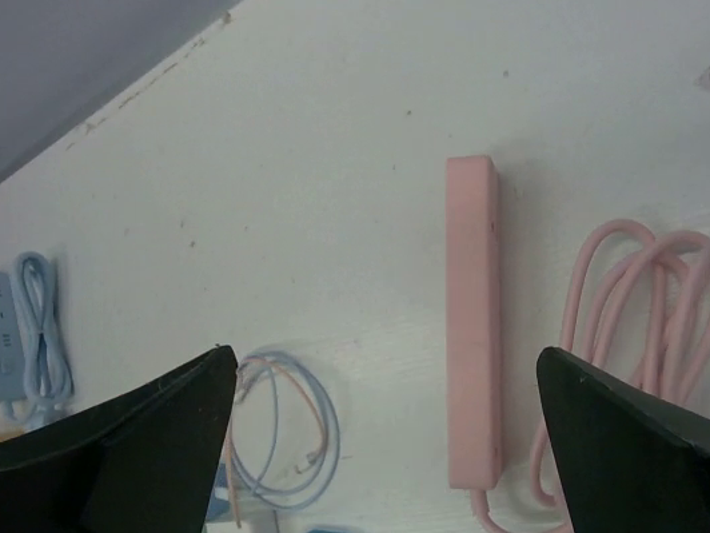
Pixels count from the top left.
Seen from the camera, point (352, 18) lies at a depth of 435 mm.
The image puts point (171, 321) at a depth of 521 mm.
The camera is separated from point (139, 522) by 94 mm.
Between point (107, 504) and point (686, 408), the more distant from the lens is point (686, 408).
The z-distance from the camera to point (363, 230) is 407 mm.
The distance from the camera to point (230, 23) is 518 mm.
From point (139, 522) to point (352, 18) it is 423 mm.
